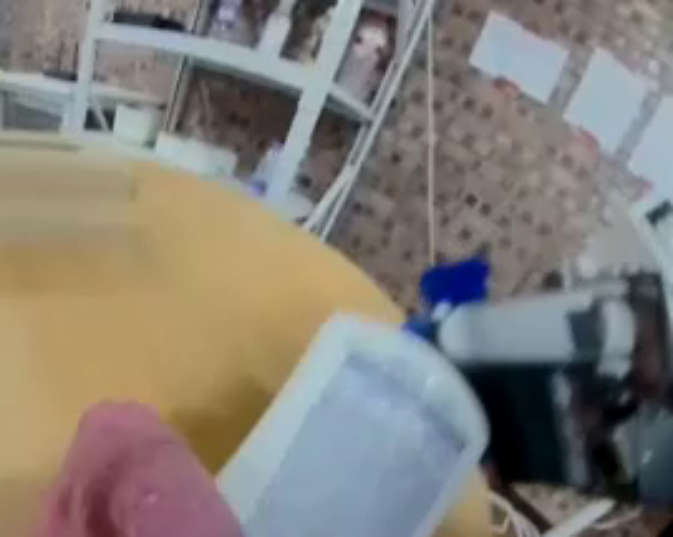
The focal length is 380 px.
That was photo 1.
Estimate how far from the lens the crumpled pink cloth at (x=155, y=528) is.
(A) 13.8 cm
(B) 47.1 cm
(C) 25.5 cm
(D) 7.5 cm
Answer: D
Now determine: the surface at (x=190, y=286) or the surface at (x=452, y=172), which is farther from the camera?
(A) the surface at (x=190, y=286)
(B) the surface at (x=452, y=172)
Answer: B
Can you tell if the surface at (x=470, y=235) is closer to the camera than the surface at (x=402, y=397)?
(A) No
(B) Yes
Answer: A
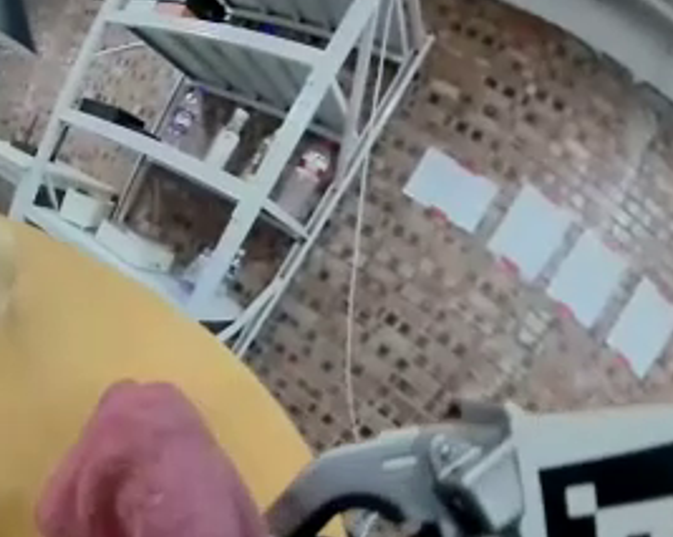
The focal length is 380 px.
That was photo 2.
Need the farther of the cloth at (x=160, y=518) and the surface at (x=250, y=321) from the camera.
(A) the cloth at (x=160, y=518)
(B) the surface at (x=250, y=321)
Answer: B
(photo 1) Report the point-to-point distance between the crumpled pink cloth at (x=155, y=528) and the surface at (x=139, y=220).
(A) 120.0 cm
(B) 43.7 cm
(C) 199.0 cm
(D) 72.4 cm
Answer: B
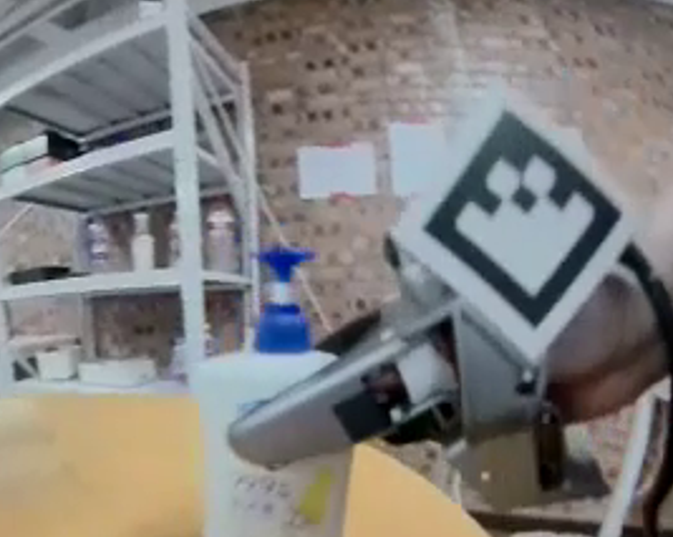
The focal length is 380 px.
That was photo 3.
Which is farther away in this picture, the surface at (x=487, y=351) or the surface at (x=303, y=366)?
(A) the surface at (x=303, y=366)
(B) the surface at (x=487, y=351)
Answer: A
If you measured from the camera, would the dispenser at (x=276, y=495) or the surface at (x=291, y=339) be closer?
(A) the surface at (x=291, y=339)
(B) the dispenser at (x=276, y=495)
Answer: B
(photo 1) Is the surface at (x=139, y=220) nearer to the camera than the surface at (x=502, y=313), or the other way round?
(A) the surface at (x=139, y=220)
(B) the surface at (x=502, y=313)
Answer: B
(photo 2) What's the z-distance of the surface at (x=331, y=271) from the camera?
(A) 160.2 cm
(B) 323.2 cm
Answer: A
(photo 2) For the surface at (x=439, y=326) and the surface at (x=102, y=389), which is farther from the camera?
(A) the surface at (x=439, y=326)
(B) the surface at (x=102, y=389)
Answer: A
